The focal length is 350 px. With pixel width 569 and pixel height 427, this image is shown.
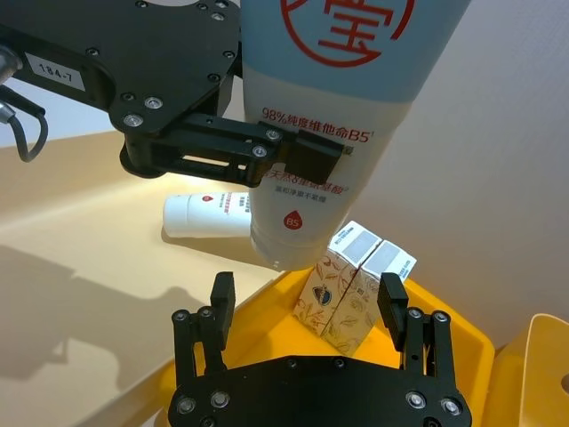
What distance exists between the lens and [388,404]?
0.353ft

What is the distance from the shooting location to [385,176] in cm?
36.5

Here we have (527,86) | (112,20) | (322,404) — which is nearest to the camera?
(322,404)

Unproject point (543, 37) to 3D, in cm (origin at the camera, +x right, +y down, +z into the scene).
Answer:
(19.0, -13.0, 25.5)

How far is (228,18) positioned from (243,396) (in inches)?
5.79

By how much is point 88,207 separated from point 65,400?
0.679 ft

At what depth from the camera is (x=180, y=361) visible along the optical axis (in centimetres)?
12.9

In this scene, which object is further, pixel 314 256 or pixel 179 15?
pixel 314 256

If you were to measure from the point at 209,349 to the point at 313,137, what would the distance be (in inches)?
3.55

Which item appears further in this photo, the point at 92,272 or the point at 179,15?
the point at 92,272

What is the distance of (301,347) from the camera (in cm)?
33.1

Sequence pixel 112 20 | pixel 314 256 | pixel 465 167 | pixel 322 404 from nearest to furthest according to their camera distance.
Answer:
pixel 322 404 < pixel 112 20 < pixel 314 256 < pixel 465 167

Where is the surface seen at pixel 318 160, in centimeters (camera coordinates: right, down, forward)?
(1.2, -2.0, 13.4)

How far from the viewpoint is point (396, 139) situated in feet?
1.134

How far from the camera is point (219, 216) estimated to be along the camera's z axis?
14.21 inches

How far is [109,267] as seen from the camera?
0.337 m

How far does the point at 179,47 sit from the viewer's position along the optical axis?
0.133m

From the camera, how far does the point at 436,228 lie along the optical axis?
0.350 m

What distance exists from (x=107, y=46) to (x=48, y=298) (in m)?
0.255

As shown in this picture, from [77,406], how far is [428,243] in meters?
0.333

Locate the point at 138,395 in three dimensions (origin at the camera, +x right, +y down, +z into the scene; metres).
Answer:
(-0.089, 0.109, 0.208)

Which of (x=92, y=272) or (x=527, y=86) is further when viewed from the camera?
(x=92, y=272)

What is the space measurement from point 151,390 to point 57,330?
4.66 inches
